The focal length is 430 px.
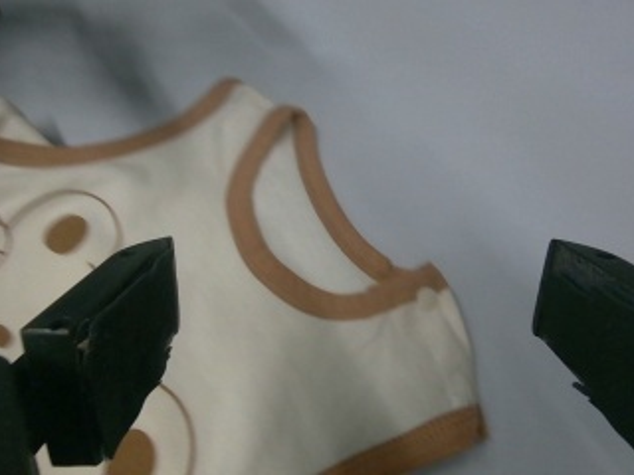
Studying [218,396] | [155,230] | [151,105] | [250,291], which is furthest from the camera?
[151,105]

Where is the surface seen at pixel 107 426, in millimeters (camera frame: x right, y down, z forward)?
(-31, 28, 64)

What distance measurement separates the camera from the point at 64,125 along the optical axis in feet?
0.83

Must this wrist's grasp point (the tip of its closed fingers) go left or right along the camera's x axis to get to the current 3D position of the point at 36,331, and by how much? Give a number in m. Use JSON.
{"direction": "left", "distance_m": 0.046}

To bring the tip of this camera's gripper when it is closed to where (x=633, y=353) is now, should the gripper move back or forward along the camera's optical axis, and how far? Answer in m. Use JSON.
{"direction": "back", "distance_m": 0.043}

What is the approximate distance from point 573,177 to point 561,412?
109 millimetres

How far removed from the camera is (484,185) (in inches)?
8.03

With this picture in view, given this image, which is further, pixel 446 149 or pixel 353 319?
pixel 446 149

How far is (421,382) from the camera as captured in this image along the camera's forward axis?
0.522 ft

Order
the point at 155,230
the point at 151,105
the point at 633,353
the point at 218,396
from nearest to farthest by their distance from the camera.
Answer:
the point at 633,353, the point at 218,396, the point at 155,230, the point at 151,105

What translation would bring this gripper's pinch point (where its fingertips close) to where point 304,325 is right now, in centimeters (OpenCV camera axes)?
(-1.3, 2.7, 6.1)

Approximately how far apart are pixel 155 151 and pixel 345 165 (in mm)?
103

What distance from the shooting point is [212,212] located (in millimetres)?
207

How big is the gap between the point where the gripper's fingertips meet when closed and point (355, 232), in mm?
84

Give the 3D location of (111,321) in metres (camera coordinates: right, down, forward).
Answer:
(-0.032, 0.013, 0.066)

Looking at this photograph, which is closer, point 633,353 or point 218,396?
point 633,353

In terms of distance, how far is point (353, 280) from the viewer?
0.600 feet

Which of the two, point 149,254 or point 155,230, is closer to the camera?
point 149,254

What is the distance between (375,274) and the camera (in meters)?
0.18

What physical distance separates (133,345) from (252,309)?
0.11m

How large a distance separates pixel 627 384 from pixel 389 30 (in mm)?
254

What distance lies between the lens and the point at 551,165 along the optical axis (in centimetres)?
20.7

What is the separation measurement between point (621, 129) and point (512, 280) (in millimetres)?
107

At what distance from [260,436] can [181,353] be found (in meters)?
0.05

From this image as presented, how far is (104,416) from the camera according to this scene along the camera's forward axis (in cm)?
6.3

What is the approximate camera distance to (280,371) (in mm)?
165

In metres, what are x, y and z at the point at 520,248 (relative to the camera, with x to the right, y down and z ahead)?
(0.087, 0.005, 0.185)
